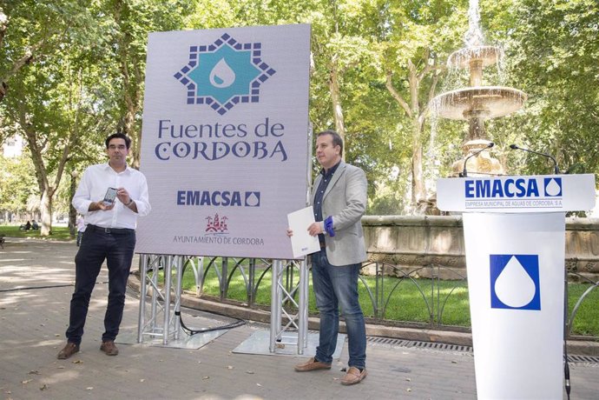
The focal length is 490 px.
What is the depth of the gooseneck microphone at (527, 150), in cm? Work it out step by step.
Opposite edges: (511, 144), (559, 172)
Real span across the view: about 40.9 cm
Apparent span = sqrt((559 - 511)^2 + (172 - 144)^2) = 56 px
Depth = focal length * real span / apparent span = 490 * 40.9 / 56 = 357.9 cm
